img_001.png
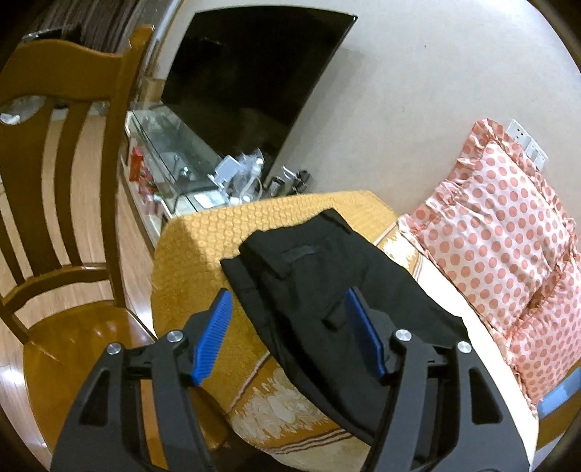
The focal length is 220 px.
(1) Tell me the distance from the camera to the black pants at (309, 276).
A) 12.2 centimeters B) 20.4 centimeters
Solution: B)
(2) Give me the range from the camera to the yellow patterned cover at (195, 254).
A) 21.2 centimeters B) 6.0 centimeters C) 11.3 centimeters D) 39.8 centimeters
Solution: A)
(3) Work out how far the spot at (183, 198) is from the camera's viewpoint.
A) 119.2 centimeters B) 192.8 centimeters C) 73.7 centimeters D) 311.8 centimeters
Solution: C)
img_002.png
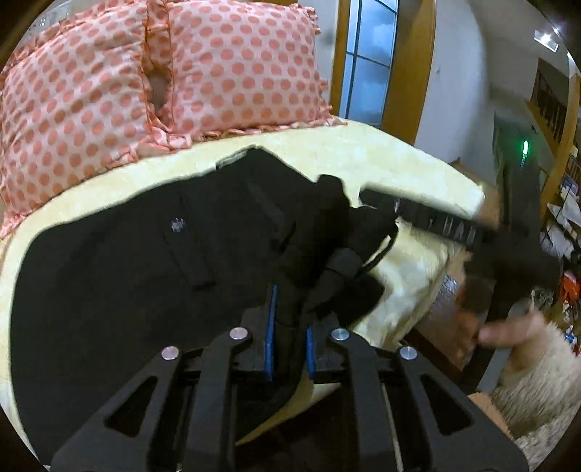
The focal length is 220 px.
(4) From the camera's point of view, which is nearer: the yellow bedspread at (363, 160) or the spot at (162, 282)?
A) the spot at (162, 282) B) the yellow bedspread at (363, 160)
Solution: A)
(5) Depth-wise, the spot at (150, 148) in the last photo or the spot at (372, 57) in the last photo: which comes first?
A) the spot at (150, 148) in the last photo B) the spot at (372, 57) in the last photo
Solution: A)
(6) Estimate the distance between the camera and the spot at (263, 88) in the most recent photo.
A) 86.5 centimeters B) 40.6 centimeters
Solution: B)
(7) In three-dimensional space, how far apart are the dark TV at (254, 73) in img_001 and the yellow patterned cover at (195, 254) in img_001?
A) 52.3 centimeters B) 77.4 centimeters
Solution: B)
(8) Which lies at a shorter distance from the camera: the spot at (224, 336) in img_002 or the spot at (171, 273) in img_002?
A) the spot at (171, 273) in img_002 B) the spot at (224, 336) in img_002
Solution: B)
